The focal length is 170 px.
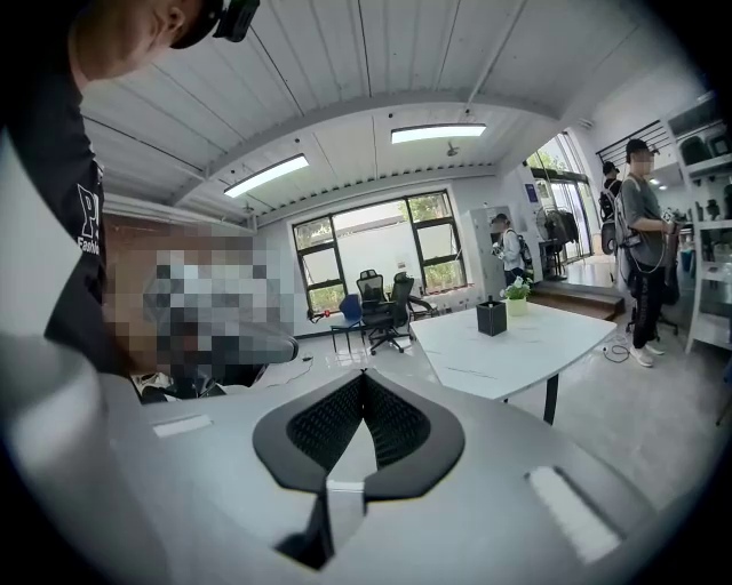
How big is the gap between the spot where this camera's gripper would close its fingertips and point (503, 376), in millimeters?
487

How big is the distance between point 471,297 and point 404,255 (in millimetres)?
1557

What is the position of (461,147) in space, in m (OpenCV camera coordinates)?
(1.637, -2.398, 2.270)

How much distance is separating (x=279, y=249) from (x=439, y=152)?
370.6cm

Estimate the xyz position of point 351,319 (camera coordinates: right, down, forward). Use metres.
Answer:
(-0.245, 0.542, 2.838)

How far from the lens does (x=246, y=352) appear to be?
0.508ft

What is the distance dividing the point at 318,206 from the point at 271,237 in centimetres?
128.8

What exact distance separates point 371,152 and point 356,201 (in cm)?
116.5

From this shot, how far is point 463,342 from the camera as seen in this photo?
2.015 feet

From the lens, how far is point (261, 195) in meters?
2.65

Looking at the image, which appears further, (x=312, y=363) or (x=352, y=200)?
(x=352, y=200)

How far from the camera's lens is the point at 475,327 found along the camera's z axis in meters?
0.71

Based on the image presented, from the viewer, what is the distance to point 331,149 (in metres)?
1.98

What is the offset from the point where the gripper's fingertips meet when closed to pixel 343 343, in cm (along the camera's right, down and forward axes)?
(-38.6, 92.5, 278.4)

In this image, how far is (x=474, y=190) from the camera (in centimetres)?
305.4

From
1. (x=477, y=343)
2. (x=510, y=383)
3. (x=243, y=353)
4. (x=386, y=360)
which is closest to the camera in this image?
(x=243, y=353)

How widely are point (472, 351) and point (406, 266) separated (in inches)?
104.43

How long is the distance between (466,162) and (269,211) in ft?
14.11

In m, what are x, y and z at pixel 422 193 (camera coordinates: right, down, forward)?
(1.234, -2.054, 3.431)

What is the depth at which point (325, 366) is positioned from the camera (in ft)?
7.23

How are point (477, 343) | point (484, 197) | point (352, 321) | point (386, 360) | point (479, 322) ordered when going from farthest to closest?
point (484, 197)
point (352, 321)
point (386, 360)
point (479, 322)
point (477, 343)

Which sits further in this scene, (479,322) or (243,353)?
(479,322)

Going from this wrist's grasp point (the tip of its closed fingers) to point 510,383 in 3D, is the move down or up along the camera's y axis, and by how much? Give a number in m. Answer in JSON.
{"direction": "down", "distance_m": 0.190}

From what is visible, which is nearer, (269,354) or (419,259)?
(269,354)

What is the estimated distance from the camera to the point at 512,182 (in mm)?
2887

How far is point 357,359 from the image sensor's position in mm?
2237

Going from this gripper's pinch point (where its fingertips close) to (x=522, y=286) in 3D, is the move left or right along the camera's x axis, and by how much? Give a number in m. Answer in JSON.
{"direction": "right", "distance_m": 0.747}
